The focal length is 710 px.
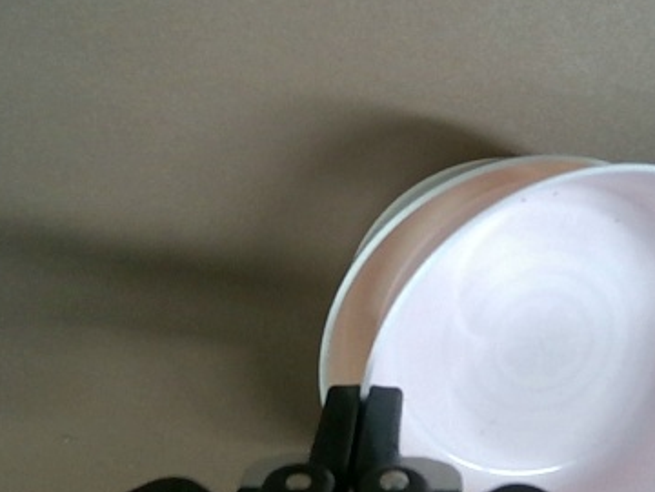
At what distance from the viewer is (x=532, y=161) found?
192mm

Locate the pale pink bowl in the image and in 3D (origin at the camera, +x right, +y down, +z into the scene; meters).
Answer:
(621, 348), at (0.083, 0.029, 0.195)

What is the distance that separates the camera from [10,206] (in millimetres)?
212

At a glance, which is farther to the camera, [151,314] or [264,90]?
[151,314]

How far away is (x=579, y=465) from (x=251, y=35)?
15.4cm

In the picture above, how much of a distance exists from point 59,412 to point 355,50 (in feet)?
0.476

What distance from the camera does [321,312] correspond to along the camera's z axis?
8.97 inches

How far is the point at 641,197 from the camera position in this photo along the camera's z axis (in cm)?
17.6

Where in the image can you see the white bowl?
[368, 274]

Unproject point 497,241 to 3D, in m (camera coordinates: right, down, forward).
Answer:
(0.047, -0.001, 0.191)

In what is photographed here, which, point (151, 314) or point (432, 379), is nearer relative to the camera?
point (432, 379)

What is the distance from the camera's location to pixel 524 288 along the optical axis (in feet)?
0.636

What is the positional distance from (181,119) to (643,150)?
5.65 inches

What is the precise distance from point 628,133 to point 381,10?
0.088 metres

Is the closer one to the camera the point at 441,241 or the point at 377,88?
the point at 441,241

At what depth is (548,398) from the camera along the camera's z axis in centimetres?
20.1

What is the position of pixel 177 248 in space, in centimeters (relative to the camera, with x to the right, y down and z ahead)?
(-4.4, 0.0, 21.8)

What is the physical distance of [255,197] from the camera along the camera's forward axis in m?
0.215

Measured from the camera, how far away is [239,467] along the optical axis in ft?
0.801
